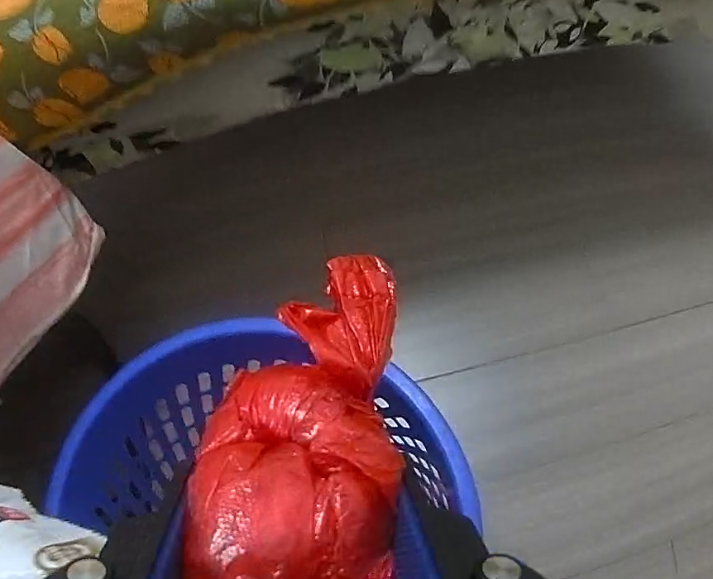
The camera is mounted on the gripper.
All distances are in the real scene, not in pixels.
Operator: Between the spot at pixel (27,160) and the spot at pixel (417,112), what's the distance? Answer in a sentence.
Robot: Taking depth into account, the spot at pixel (27,160) and the spot at pixel (417,112) are 52.4 centimetres apart.
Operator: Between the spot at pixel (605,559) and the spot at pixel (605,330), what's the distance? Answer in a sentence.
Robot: Taking depth into account, the spot at pixel (605,559) and the spot at pixel (605,330) are 24.3 centimetres apart.
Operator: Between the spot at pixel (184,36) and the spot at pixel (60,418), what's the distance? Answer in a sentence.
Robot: Taking depth into account, the spot at pixel (184,36) and the spot at pixel (60,418) are 48.7 centimetres apart.
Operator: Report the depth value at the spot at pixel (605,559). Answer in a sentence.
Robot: Along the camera's viewing axis, the spot at pixel (605,559) is 40.7 centimetres out.
